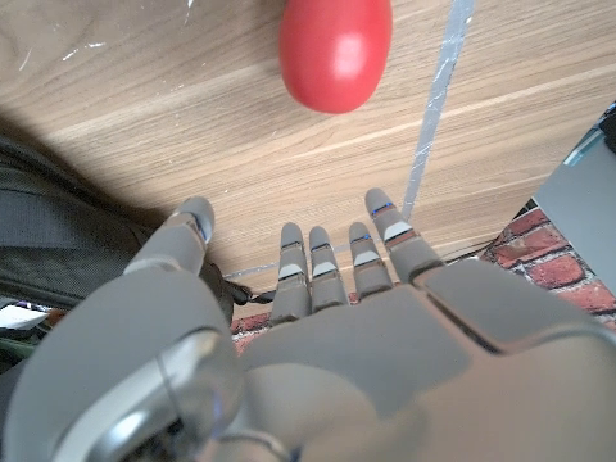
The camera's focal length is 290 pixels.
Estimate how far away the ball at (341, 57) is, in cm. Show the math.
Actual size ≈ 6.6 cm
Opposite edges: (279, 57), (386, 57)
Size in the image = 386 − 279 = 107 px
Distance from the camera = focal length × actual size ÷ size in the image = 290 × 6.6 ÷ 107 = 17.9 cm
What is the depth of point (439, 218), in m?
0.490
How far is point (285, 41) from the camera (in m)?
0.174
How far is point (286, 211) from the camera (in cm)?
40.6
